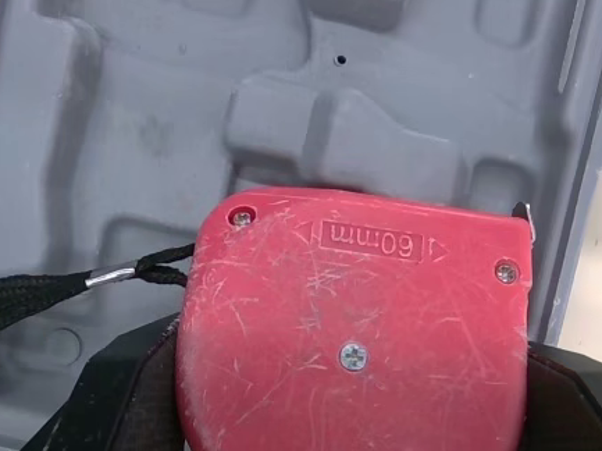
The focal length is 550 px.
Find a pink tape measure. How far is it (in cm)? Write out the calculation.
Position in the image: (352, 343)
Endpoints: (178, 350), (524, 386)
Span in the image = √((524 − 178)² + (386 − 350)²) = 348 px
Physical span ≈ 5.6 cm
Distance from the camera = focal length × physical span / span in the image = 550 × 5.6 / 348 = 8.9 cm
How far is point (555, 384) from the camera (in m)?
0.082
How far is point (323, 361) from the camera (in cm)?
8.5
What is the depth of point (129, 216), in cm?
11.3
